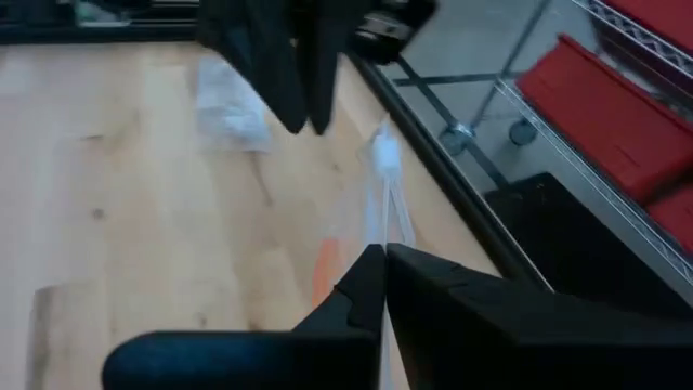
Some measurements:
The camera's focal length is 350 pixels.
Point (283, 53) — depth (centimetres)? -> 15.7 centimetres
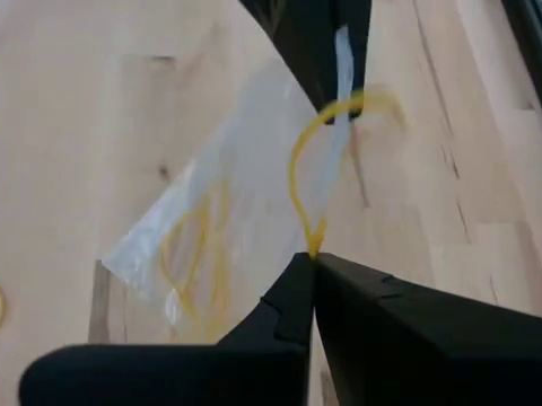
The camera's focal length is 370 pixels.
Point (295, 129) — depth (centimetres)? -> 27.3 centimetres
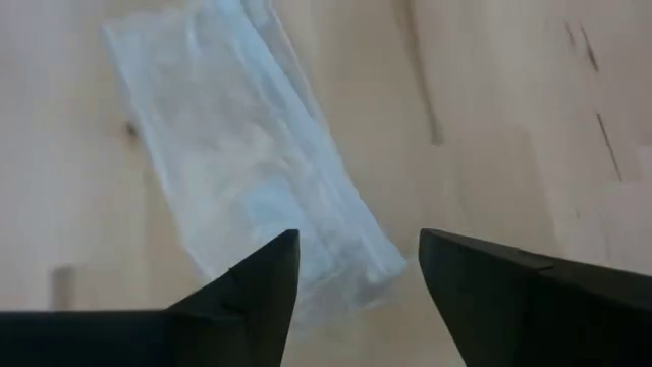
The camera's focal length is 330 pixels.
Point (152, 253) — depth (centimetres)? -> 14.2 centimetres
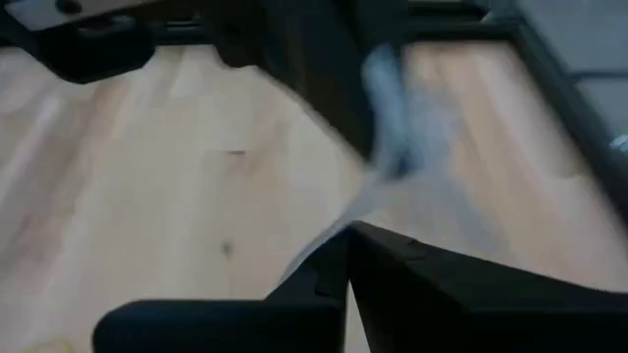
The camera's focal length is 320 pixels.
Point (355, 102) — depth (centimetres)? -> 7.7 centimetres
